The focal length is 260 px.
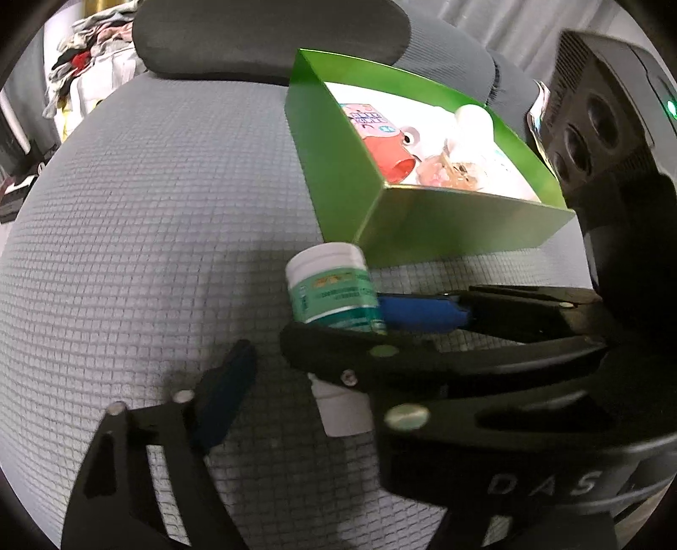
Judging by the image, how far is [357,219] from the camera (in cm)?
10.0

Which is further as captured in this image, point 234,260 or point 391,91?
point 391,91

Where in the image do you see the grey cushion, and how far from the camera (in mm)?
(148, 211), 113 mm

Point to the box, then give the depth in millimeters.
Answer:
[423, 228], 111 millimeters

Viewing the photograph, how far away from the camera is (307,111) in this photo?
140 millimetres

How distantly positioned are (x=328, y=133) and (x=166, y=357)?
0.421 ft

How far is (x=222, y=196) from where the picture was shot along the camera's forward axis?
0.435 ft

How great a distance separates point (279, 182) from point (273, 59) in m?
0.178

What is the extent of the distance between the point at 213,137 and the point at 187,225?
0.085 meters

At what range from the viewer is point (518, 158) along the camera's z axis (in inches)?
8.42

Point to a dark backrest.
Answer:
[271,38]

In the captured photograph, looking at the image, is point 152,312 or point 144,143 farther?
point 144,143

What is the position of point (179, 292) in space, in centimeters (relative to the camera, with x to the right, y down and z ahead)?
(-7.2, 0.8, 10.1)

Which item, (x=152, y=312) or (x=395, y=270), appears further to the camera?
(x=395, y=270)

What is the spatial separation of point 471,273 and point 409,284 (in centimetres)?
5.8

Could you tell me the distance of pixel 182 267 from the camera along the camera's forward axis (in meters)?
0.106

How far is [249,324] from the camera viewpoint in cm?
10.5

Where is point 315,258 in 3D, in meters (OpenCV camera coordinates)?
(-0.009, -0.007, 0.099)

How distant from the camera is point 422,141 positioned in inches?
7.23

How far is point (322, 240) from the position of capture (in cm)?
13.8
